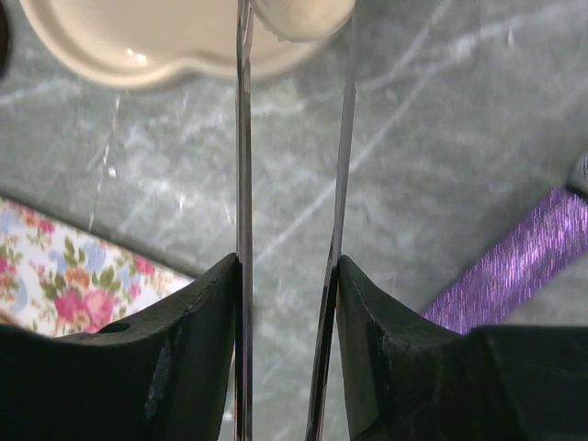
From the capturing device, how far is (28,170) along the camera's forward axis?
0.310 m

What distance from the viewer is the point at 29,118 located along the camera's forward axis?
0.981ft

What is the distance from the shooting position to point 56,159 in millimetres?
304

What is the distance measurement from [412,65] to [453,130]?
0.178ft

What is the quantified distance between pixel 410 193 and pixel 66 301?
1.044ft

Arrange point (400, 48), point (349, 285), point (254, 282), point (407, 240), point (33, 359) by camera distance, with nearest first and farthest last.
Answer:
point (33, 359), point (349, 285), point (400, 48), point (407, 240), point (254, 282)

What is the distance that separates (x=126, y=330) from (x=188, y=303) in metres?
0.020

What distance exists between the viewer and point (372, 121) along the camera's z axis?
26.3cm

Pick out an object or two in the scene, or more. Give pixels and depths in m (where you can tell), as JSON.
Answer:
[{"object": "cream stand", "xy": [139, 47], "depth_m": 0.267}, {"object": "pale doughnut", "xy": [303, 14]}]

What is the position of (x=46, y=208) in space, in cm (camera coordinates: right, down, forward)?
(-22.5, -0.9, 31.6)

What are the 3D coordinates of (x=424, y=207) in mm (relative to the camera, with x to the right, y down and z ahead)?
(93, -9, 272)

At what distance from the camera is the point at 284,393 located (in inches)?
12.77

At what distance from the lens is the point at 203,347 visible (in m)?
0.072

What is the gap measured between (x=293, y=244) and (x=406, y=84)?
146 mm

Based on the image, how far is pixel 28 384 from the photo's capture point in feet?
0.107

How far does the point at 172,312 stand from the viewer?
88mm

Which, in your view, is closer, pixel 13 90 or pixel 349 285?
pixel 349 285

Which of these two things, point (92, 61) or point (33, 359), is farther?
point (92, 61)
